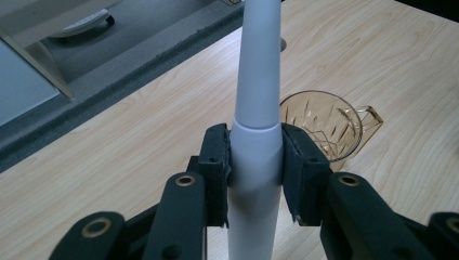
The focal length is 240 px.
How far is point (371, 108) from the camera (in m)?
0.228
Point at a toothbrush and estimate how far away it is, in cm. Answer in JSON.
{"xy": [254, 141], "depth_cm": 8.7}
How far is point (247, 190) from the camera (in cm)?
9.6
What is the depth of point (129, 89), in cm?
126.3
